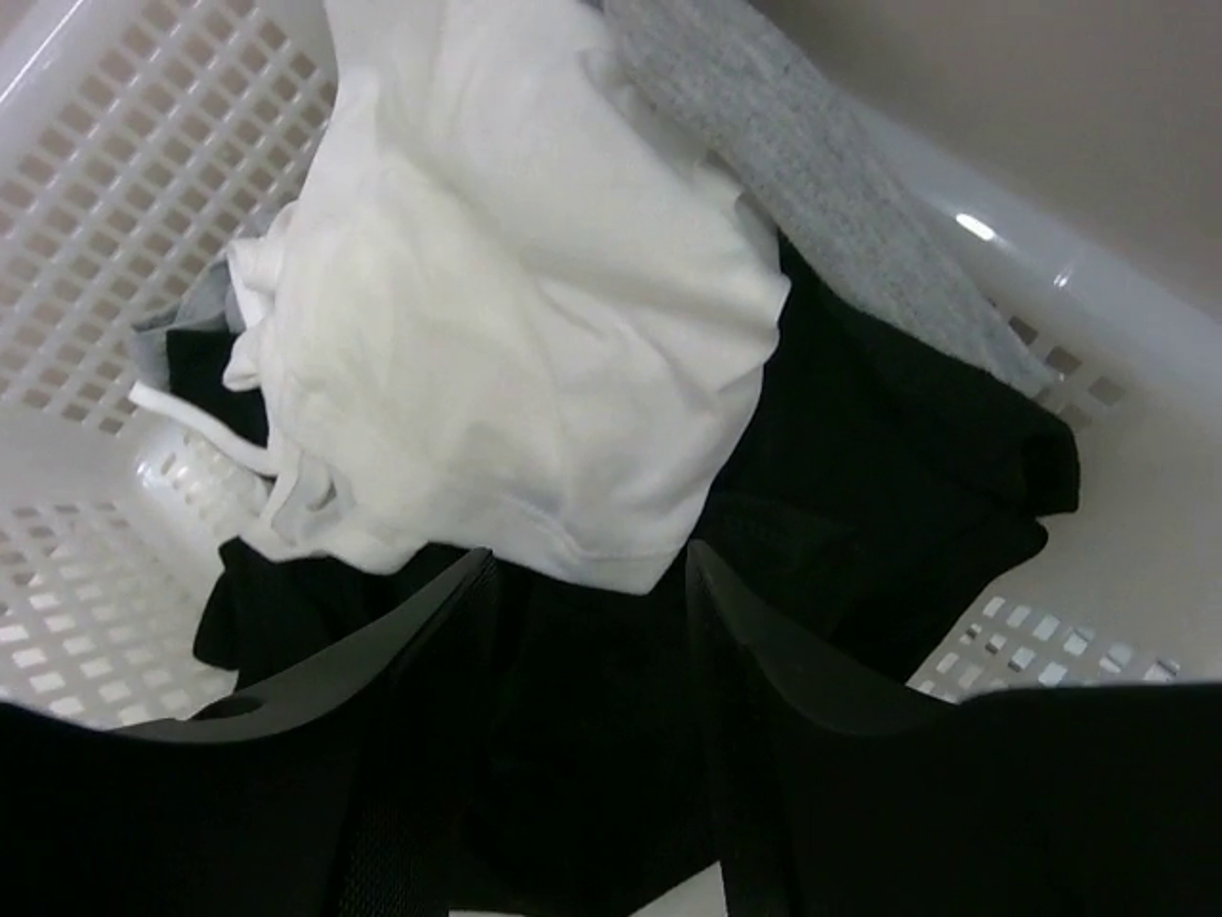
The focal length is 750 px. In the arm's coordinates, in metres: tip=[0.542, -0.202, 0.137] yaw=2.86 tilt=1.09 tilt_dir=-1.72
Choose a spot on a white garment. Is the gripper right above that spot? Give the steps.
White garment: pixel (510, 304)
Spot straight below the gripper: (654, 577)
Offset right in the image: about -0.029 m
Offset up in the image: about 0.070 m
Image right, in the arm's axes = (cos(yaw), sin(yaw)) = (cos(2.86), sin(2.86)) = (-0.961, 0.278)
Image up, in the arm's axes = (-sin(yaw), cos(yaw)) = (-0.278, -0.961)
Move = offset right * image right + offset up * image up = -0.029 * (-0.961, 0.278) + 0.070 * (-0.278, -0.961) = (0.008, -0.075) m
New position = tip + move = (0.542, -0.202) + (0.008, -0.075) = (0.550, -0.277) m
Length of the move = sqrt(0.008^2 + (-0.075)^2) = 0.075 m
Lined up (within 0.02 m)? 0.075 >= 0.02, so no
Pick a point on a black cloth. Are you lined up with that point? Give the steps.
Black cloth: pixel (888, 478)
Spot straight below the gripper: (654, 577)
Offset right in the image: about 0.061 m
Offset up in the image: about 0.021 m
Image right, in the arm's axes = (cos(yaw), sin(yaw)) = (cos(2.86), sin(2.86)) = (-0.961, 0.278)
Image up, in the arm's axes = (-sin(yaw), cos(yaw)) = (-0.278, -0.961)
Move = offset right * image right + offset up * image up = 0.061 * (-0.961, 0.278) + 0.021 * (-0.278, -0.961) = (-0.064, -0.003) m
New position = tip + move = (0.542, -0.202) + (-0.064, -0.003) = (0.478, -0.205) m
Length of the move = sqrt((-0.064)^2 + (-0.003)^2) = 0.064 m
Lined up (within 0.02 m)? 0.064 >= 0.02, so no
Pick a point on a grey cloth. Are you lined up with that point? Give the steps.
Grey cloth: pixel (715, 65)
Spot straight below the gripper: (654, 577)
Offset right in the image: about 0.032 m
Offset up in the image: about 0.088 m
Image right, in the arm's axes = (cos(yaw), sin(yaw)) = (cos(2.86), sin(2.86)) = (-0.961, 0.278)
Image up, in the arm's axes = (-sin(yaw), cos(yaw)) = (-0.278, -0.961)
Move = offset right * image right + offset up * image up = 0.032 * (-0.961, 0.278) + 0.088 * (-0.278, -0.961) = (-0.055, -0.076) m
New position = tip + move = (0.542, -0.202) + (-0.055, -0.076) = (0.487, -0.278) m
Length of the move = sqrt((-0.055)^2 + (-0.076)^2) = 0.094 m
Lined up (within 0.02 m)? 0.094 >= 0.02, so no
